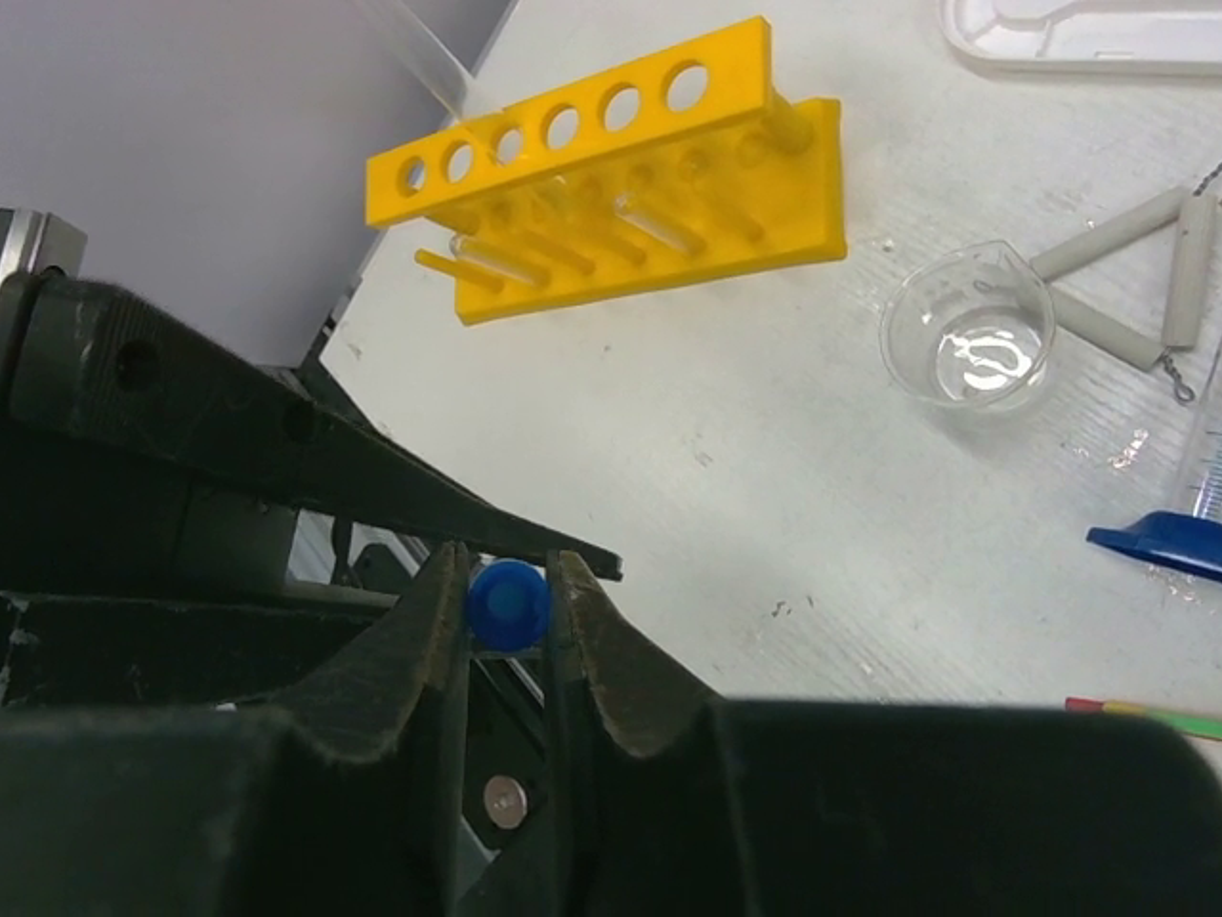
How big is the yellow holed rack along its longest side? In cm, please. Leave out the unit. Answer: 24.3
